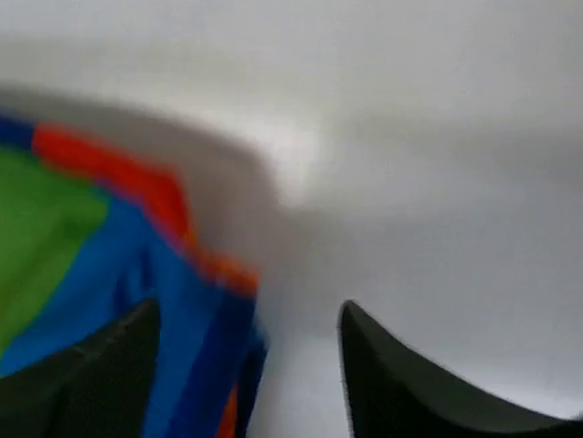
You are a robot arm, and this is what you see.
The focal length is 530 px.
Seen from the camera, the spot at [516, 339] lies at a depth of 21.1 centimeters.
In the real scene, the spot at [141, 207] and the spot at [219, 74] are separated by 6.2 centimeters, point to point.
The range from the camera to the spot at [141, 207] is 20.9 centimeters.
